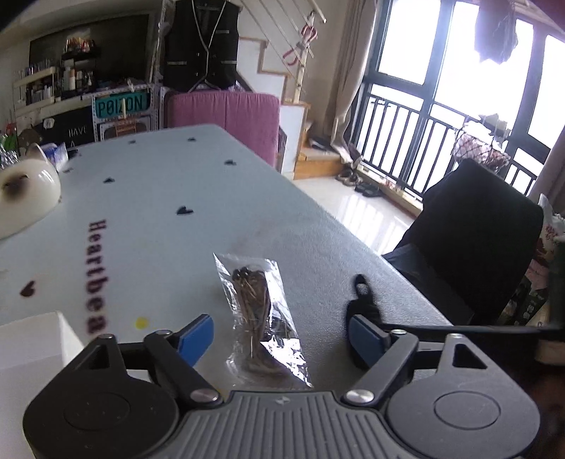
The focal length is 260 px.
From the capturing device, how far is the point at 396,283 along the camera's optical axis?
31.4 cm

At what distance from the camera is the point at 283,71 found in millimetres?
1601

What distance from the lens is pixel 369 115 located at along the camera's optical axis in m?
2.315

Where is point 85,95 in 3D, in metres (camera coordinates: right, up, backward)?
(-1.184, 0.983, -1.018)

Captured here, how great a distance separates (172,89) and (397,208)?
6.814ft

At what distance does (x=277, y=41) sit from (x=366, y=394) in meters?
2.064

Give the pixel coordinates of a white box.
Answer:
(31, 345)

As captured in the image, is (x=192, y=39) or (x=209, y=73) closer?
(x=192, y=39)

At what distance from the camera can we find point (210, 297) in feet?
0.846

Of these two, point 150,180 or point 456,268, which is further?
point 456,268

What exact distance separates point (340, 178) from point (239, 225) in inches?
91.16

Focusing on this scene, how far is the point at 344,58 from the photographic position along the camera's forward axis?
2.046 m

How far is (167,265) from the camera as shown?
280 mm

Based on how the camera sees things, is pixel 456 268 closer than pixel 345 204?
Yes

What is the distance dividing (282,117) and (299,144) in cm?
34.7

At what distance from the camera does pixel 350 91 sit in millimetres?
2188

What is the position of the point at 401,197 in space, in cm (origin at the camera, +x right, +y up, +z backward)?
(111.4, 56.8, -223.5)

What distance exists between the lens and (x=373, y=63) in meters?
2.013
